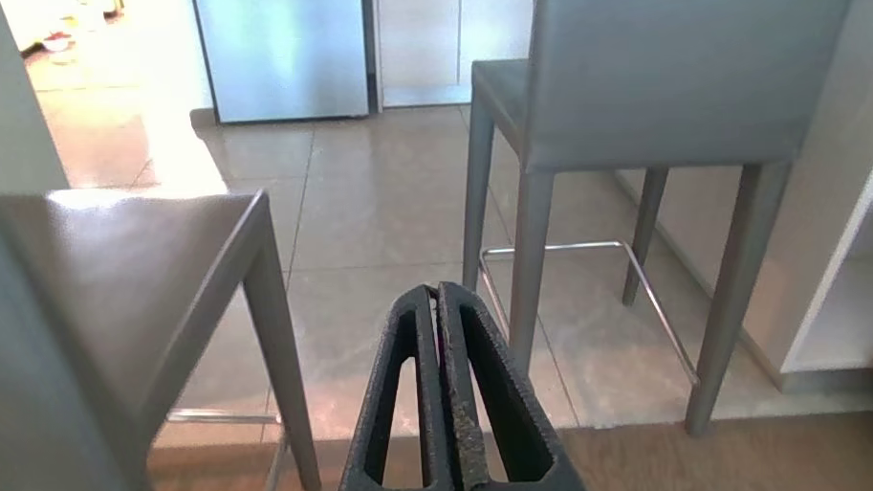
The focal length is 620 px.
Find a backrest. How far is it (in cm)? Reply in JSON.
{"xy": [679, 59], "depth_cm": 74.6}
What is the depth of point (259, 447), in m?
1.172
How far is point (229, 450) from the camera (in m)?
1.165
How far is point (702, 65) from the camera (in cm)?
75.0
